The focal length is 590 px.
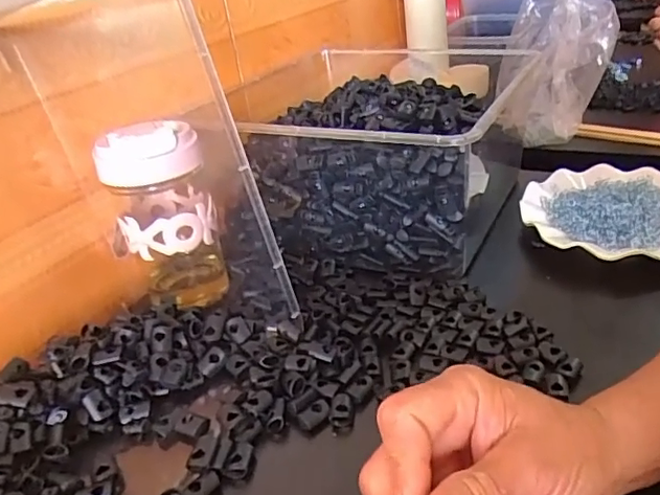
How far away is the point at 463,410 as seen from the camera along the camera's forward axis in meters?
0.25

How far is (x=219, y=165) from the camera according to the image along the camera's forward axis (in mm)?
555

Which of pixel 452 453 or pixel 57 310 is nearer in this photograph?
pixel 452 453

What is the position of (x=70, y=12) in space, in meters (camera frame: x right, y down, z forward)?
(-0.195, -0.180, 0.470)

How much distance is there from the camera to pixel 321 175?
1.666ft

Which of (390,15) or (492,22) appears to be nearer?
(390,15)

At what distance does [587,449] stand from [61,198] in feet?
1.36

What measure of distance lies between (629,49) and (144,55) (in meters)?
1.12

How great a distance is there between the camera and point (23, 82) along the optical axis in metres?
0.44

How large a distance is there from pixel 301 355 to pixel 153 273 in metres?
0.19

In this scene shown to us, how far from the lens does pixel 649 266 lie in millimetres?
472

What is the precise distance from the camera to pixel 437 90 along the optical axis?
56.9 cm

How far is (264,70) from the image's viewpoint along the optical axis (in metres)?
0.70

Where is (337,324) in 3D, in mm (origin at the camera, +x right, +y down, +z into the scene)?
(8, 61, 470)

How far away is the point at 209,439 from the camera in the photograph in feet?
1.24

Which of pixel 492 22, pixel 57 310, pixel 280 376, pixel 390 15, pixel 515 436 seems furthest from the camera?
pixel 492 22

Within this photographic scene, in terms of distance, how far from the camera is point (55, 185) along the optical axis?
0.48 meters

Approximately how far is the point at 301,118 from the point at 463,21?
792mm

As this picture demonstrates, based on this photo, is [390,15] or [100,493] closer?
[100,493]

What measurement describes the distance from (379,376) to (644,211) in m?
0.30

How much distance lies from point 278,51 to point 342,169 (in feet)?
0.94

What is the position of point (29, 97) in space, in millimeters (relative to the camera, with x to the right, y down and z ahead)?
(-212, -108, 448)

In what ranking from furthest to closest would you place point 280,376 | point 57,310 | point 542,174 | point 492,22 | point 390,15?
point 492,22
point 390,15
point 542,174
point 57,310
point 280,376
